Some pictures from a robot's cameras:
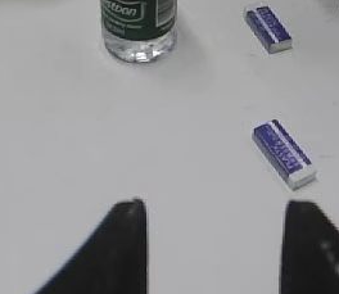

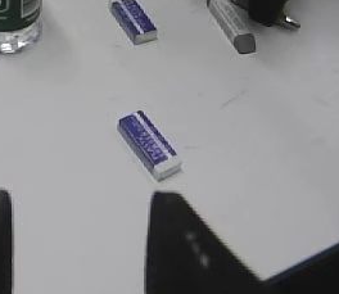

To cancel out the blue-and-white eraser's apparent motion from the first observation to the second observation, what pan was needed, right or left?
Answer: left
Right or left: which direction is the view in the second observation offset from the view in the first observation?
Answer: right
